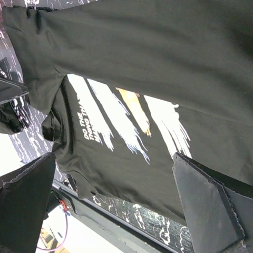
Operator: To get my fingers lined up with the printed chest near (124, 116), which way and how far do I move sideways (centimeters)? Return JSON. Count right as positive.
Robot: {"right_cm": 1.6}
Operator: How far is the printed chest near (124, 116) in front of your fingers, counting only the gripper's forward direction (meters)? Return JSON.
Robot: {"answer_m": 0.149}
